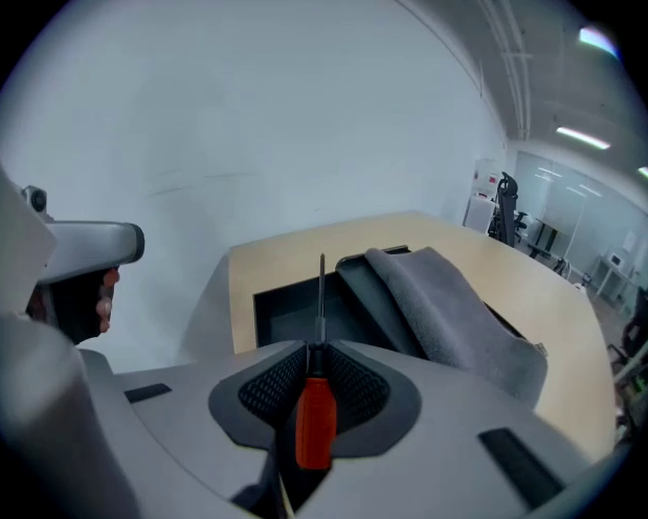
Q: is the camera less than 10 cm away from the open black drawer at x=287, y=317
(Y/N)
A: N
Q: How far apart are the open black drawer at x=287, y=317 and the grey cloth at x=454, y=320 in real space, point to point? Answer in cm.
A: approx. 22.0 cm
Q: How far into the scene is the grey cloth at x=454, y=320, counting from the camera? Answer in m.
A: approx. 0.126 m
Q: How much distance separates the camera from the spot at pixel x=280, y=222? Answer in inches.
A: approx. 21.2 in
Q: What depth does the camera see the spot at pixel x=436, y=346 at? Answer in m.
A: approx. 0.111 m
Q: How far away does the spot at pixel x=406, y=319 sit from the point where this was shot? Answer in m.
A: approx. 0.151 m
